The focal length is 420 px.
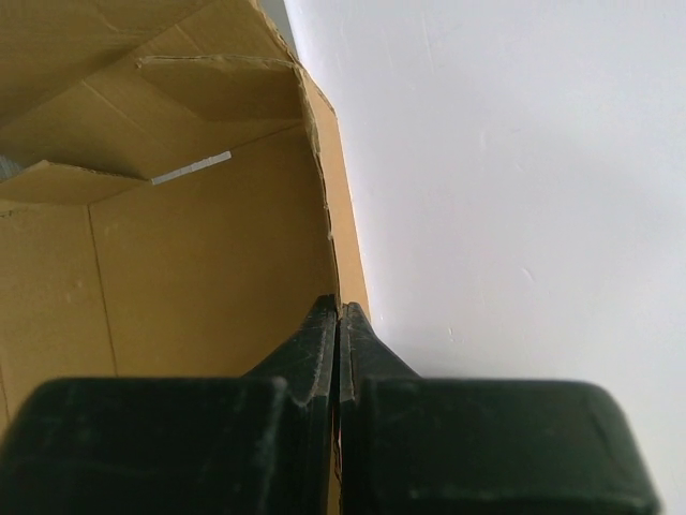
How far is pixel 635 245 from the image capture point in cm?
46.7

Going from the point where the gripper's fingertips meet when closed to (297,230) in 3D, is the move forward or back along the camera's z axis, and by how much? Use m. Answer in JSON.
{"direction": "forward", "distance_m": 0.068}

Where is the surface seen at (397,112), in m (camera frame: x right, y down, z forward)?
(0.067, -0.185, 0.535)

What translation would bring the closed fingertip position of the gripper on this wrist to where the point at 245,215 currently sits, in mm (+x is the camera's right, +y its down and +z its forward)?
(-52, -41, 82)

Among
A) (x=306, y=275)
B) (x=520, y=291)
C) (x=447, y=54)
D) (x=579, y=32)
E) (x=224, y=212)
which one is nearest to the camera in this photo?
(x=306, y=275)

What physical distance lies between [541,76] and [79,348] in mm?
502

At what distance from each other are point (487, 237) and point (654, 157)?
0.19 meters

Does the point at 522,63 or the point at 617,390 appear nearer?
the point at 522,63

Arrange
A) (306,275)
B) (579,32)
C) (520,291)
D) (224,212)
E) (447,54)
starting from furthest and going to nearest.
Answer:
(520,291) → (447,54) → (579,32) → (224,212) → (306,275)

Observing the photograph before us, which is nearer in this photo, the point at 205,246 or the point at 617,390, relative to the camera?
the point at 205,246

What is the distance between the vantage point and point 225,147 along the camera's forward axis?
0.762 ft

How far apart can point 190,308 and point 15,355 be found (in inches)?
3.65

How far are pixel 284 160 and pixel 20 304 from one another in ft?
0.55

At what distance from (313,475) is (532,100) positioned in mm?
503

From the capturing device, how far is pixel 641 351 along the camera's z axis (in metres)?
0.49

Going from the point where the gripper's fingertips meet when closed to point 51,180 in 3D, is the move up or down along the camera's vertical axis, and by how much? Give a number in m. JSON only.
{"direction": "up", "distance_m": 0.060}

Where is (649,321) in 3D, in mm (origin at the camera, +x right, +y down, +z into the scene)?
(352, 74, 481)

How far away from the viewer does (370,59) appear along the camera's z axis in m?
0.53

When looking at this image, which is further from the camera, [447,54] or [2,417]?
[447,54]

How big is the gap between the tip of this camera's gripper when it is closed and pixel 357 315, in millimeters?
28

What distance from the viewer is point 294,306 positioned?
0.728 feet

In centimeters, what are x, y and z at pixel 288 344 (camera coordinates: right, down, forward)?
(-1.3, 2.0, 9.6)

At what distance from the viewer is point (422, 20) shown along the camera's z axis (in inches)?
19.45

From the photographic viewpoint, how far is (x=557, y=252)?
50.2cm

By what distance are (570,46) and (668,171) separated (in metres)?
0.17

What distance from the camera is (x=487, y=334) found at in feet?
1.85

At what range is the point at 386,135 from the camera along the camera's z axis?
54.9 cm
